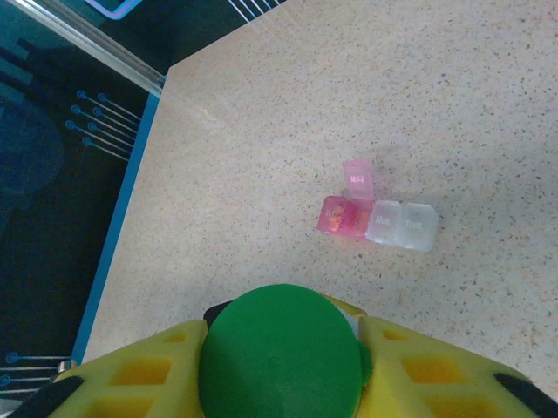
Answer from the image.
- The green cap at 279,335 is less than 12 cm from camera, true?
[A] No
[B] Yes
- B
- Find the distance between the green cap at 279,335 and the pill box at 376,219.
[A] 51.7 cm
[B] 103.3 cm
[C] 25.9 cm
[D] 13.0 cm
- C
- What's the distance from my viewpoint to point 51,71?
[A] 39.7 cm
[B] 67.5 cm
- B
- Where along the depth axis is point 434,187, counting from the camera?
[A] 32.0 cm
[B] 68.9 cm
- A
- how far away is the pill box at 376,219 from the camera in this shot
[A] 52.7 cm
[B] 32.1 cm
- B
